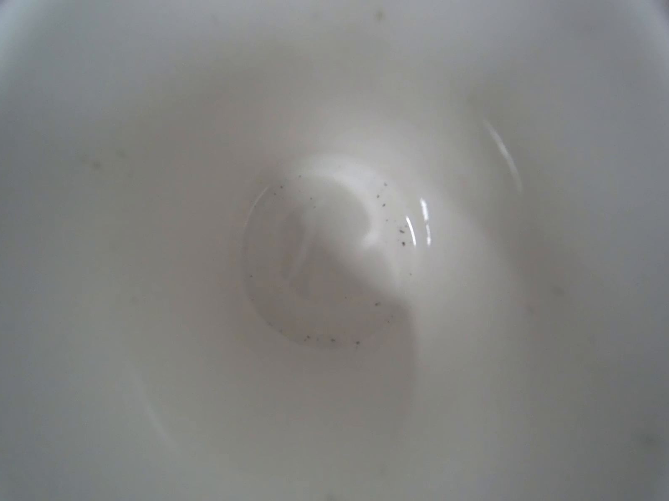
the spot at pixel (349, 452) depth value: 7.0 cm
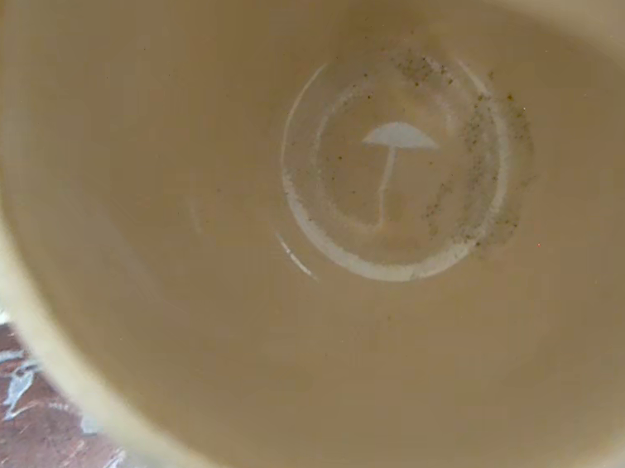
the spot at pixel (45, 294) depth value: 5.5 cm
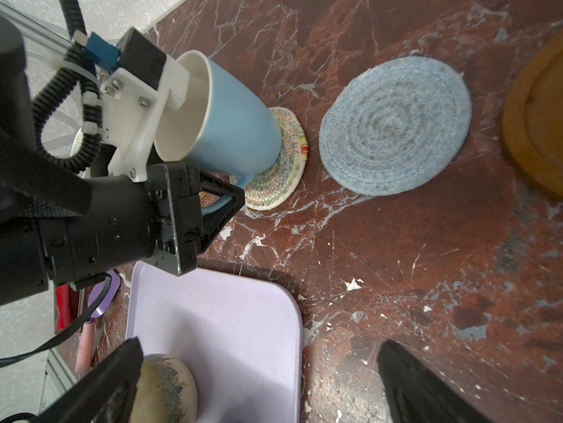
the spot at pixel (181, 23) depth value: 41.2 cm
